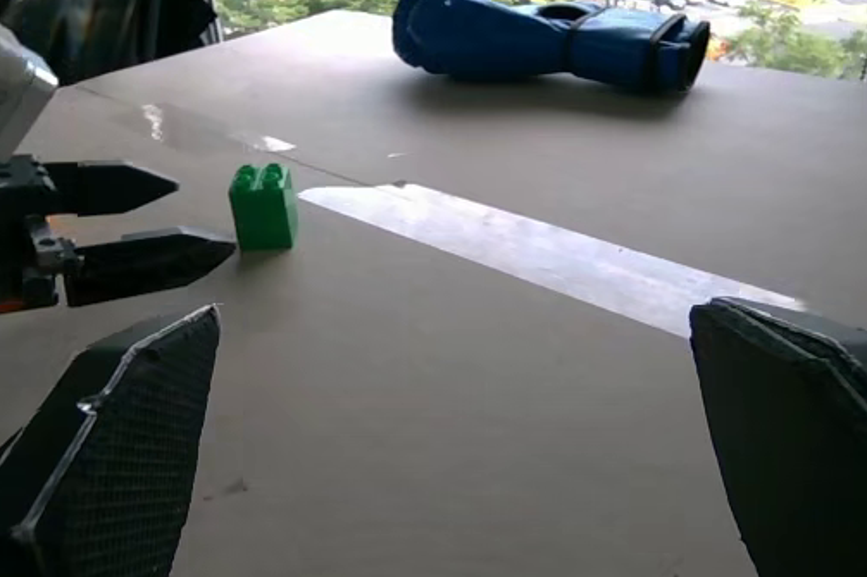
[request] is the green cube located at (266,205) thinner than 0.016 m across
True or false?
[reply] False
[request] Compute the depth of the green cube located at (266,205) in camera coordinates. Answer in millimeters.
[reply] Roughly 381 mm
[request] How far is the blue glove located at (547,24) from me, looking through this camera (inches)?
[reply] Roughly 23.2 in
